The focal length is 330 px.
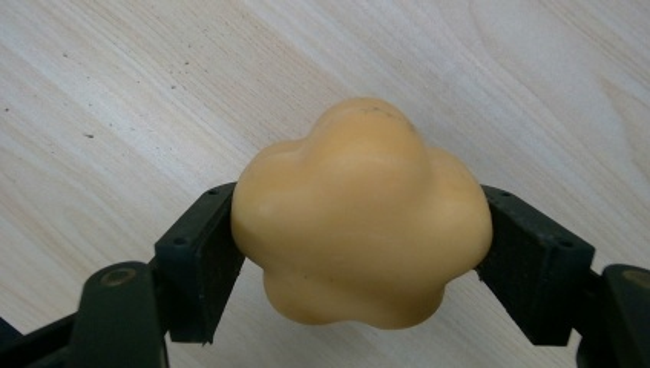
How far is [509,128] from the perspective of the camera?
0.459 ft

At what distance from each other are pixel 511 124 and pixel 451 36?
0.148ft

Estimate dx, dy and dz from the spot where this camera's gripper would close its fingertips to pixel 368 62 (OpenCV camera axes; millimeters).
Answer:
(10, -58, 29)

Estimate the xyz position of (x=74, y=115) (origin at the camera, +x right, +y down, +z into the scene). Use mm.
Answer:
(-114, -31, 151)

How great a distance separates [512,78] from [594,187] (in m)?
0.058

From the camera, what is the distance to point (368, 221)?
0.224 feet

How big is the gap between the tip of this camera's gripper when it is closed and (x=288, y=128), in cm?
5.2

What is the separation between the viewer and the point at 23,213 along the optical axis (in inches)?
6.17

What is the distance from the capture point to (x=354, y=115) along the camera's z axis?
2.83 inches

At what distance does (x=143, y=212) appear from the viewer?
15.3cm

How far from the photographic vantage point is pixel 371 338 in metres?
0.152

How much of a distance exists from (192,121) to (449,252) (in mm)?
123

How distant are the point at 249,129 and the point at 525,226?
11.2 cm

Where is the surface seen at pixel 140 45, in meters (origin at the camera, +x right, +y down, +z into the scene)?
(-0.082, -0.062, 0.147)

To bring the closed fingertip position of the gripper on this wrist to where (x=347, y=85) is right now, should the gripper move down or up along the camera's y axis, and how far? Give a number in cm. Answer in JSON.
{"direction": "up", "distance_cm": 4.9}

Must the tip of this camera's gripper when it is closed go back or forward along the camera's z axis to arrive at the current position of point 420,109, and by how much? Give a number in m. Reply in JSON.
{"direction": "forward", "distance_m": 0.029}

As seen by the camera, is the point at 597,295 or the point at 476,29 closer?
the point at 597,295

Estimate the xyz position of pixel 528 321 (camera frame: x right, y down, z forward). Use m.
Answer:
(0.044, 0.029, 0.071)

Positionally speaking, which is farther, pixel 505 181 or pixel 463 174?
pixel 505 181

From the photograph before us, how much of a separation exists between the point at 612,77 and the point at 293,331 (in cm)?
17.5

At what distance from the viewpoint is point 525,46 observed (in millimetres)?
137

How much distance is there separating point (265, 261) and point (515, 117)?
12.2cm

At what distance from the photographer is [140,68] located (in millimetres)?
148

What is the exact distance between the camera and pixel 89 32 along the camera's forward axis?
5.82 inches

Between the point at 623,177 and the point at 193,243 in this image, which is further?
the point at 623,177
